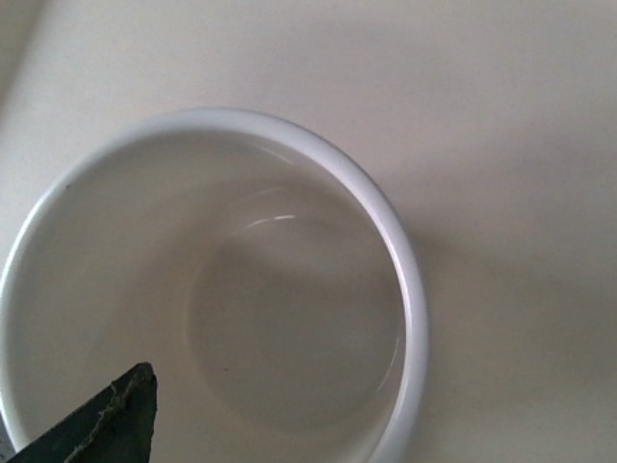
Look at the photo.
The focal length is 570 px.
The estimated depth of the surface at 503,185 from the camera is 19 cm.
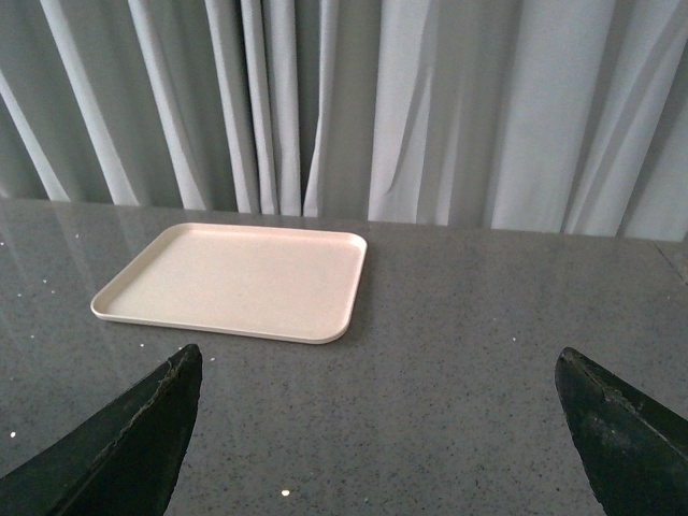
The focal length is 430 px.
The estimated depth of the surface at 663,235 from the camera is 61 cm.
